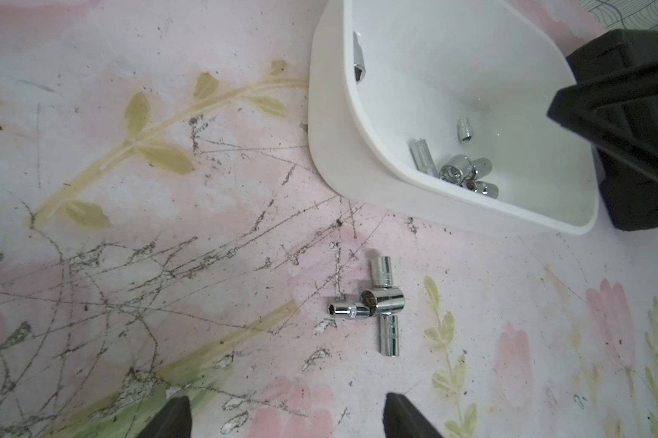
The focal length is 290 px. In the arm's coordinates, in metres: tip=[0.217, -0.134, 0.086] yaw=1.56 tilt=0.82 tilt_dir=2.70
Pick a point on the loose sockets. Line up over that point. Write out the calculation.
Loose sockets: at (384, 304)
Spot straight below the gripper: (236, 380)
Error right in the image ~ 0.093 m
Error up in the image ~ 0.040 m
Image right, in the arm's axes = (cos(yaw), sin(yaw)) = (cos(1.56), sin(1.56)) = (0.011, 1.000)
Image up, in the arm's axes = (-sin(yaw), cos(yaw)) = (-1.000, 0.011)
Move = error right * image right + error up * image up = 0.093 * (0.011, 1.000) + 0.040 * (-1.000, 0.011) = (-0.039, 0.093) m
Target = tip + move = (0.217, -0.134) + (-0.039, 0.093) = (0.178, -0.041) m
Distance to move = sqrt((-0.039)**2 + 0.093**2) = 0.101 m
Lined up before moving (within 0.02 m)? 0.101 >= 0.02, so no
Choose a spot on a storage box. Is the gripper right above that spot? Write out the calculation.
Storage box: at (335, 146)
Spot straight below the gripper: (236, 380)
Error right in the image ~ 0.042 m
Error up in the image ~ 0.120 m
Image right, in the arm's axes = (cos(yaw), sin(yaw)) = (cos(1.56), sin(1.56)) = (0.011, 1.000)
Image up, in the arm's axes = (-sin(yaw), cos(yaw)) = (-1.000, 0.011)
Move = error right * image right + error up * image up = 0.042 * (0.011, 1.000) + 0.120 * (-1.000, 0.011) = (-0.120, 0.043) m
Target = tip + move = (0.217, -0.134) + (-0.120, 0.043) = (0.097, -0.091) m
Distance to move = sqrt((-0.120)**2 + 0.043**2) = 0.127 m
Lined up (within 0.02 m)? 0.127 >= 0.02, so no
